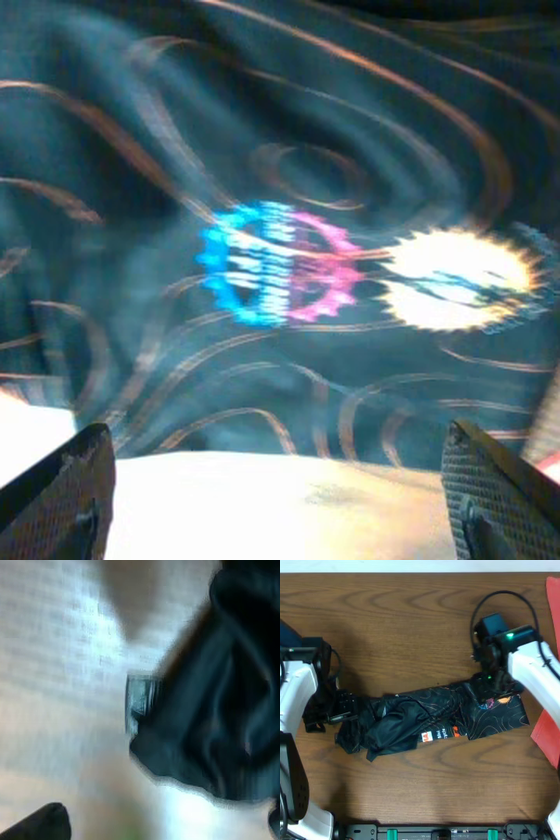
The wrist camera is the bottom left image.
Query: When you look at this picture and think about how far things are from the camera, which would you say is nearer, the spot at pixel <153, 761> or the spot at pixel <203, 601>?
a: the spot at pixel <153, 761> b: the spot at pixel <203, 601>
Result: b
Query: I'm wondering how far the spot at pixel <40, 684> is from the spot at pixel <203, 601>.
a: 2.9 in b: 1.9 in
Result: a
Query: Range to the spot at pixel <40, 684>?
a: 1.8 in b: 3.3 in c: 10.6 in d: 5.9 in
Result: d
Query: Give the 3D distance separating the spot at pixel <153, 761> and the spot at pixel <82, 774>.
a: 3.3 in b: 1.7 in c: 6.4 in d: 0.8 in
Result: b
